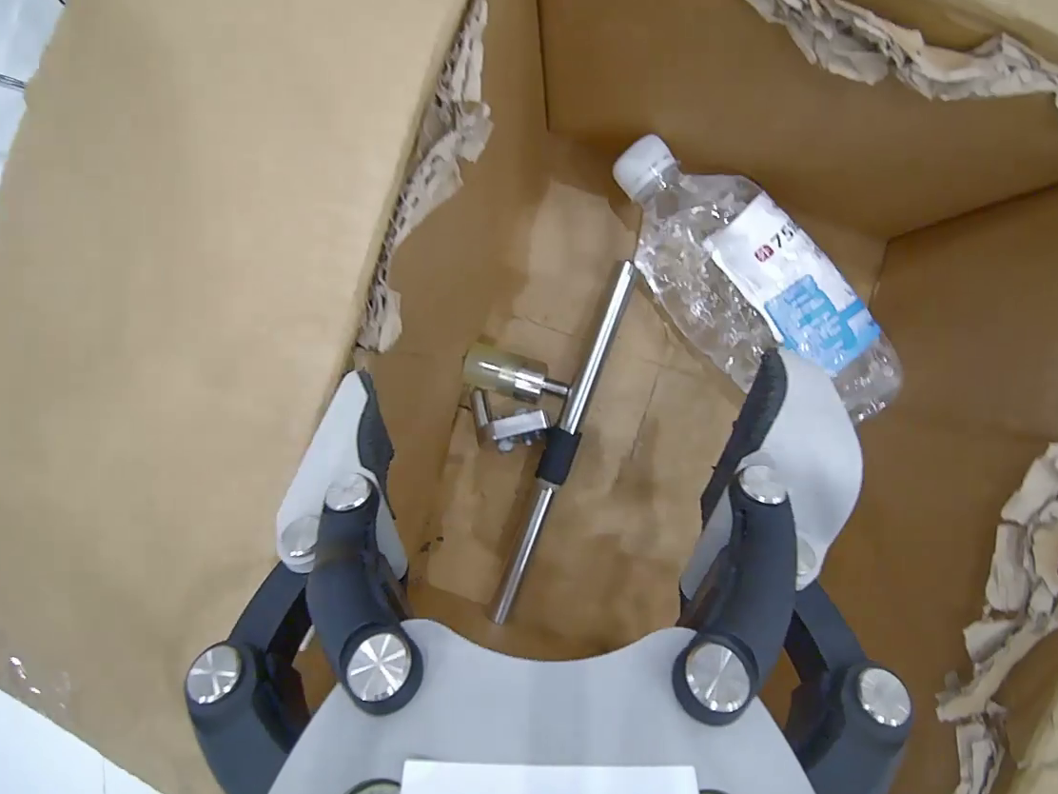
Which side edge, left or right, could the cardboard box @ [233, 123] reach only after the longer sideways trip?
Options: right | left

right

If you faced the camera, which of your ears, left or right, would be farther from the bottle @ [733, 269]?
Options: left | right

right

